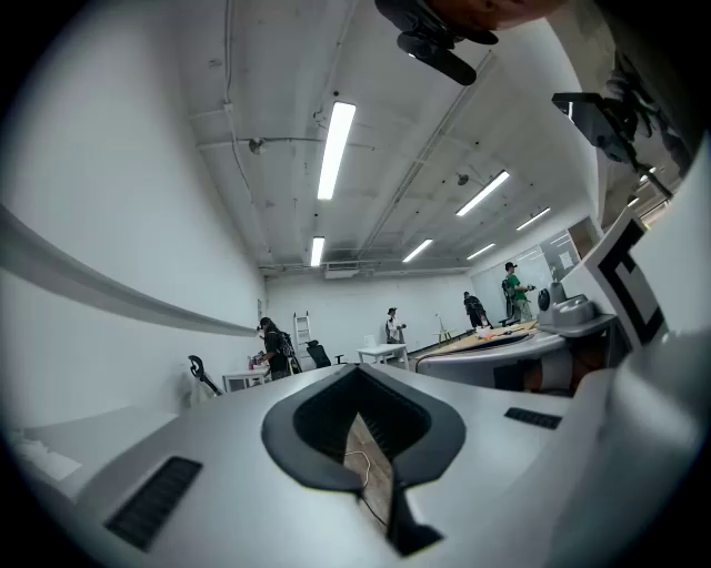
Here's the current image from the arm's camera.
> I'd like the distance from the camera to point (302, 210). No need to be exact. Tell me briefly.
From the viewpoint of this photo, point (302, 210) is 2.5 meters away.
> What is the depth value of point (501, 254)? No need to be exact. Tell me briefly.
In this image, the depth of point (501, 254) is roughly 3.7 meters.
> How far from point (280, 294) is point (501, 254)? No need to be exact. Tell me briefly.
The vector from point (501, 254) to point (280, 294) has a length of 6.2 meters.
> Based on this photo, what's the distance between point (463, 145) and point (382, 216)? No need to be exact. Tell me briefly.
Between point (463, 145) and point (382, 216), the distance is 1.7 meters.
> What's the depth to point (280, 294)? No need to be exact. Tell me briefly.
The depth of point (280, 294) is 4.3 meters.
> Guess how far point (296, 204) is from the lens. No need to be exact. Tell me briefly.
The range from the camera to point (296, 204) is 2.4 meters.
